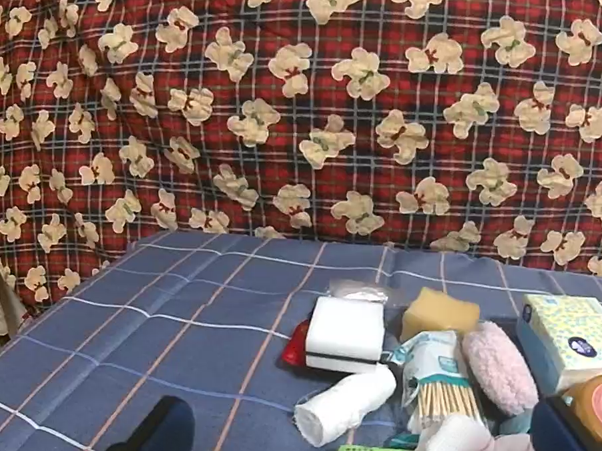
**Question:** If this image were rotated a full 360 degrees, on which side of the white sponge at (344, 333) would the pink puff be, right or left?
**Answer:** Right.

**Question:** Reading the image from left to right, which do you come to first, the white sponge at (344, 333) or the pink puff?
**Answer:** The white sponge.

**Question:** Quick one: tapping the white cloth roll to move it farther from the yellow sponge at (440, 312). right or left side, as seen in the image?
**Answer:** Right.

